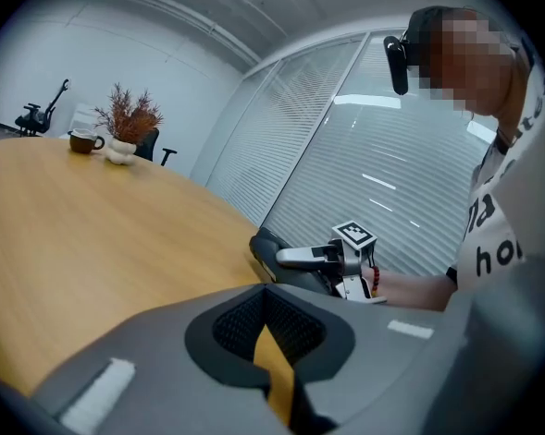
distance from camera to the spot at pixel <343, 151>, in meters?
Approx. 0.544 m.
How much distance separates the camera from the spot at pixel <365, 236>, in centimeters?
Approx. 23.1 cm.
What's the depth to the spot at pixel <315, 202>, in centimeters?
Approx. 58.6 cm.
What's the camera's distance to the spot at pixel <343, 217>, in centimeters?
Approx. 50.0 cm.
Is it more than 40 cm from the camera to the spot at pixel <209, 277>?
No.
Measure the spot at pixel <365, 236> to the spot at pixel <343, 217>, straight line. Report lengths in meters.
Approx. 0.288 m.
